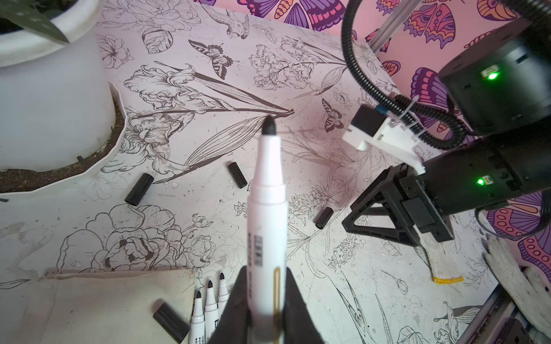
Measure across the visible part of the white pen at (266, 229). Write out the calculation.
True size ≈ 1.2 cm
Edges: (247, 229), (287, 230)
Size in the image = √((287 - 247)² + (230 - 229)²) = 40 px
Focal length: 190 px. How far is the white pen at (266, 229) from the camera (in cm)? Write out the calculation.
Distance = focal length × true size / size in the image = 190 × 1.2 / 40 = 5.7 cm
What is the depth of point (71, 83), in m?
0.149
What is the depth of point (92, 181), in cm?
21.1
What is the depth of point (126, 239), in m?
0.201
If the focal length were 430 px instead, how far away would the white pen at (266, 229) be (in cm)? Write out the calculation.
Distance = focal length × true size / size in the image = 430 × 1.2 / 40 = 12.9 cm
